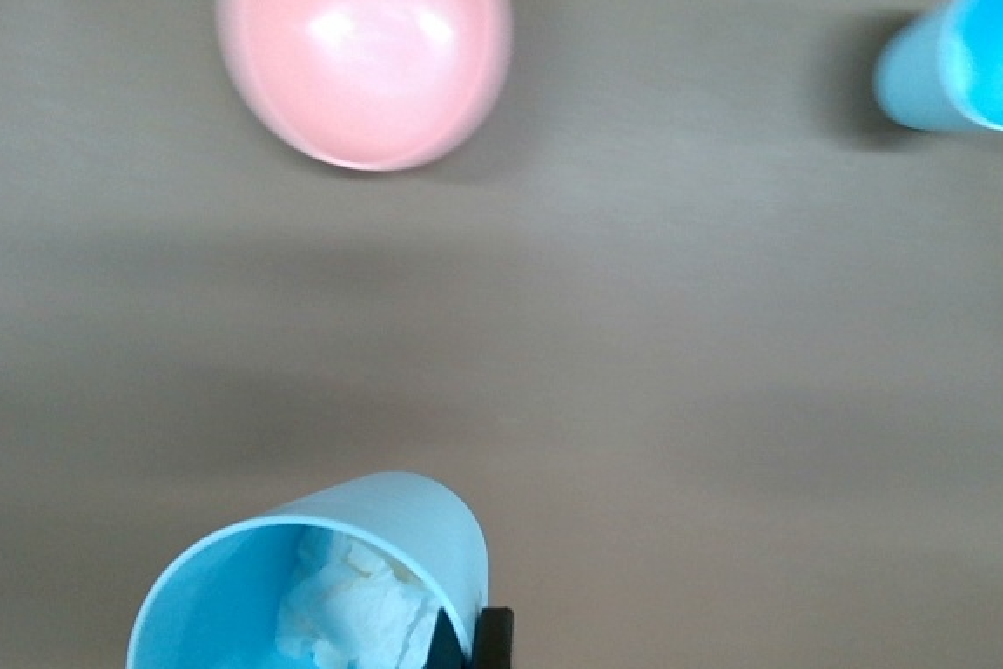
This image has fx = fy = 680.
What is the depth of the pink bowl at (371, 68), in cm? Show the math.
Physical size: about 14.5 cm
Edges: (228, 71), (505, 71)
Size in pixels = 505 - 228 = 277 px
Depth = focal length * physical size / size in pixels = 680 * 14.5 / 277 = 35.6 cm
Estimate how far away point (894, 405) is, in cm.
43.1
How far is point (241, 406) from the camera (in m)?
0.431
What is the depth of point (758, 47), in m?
0.374
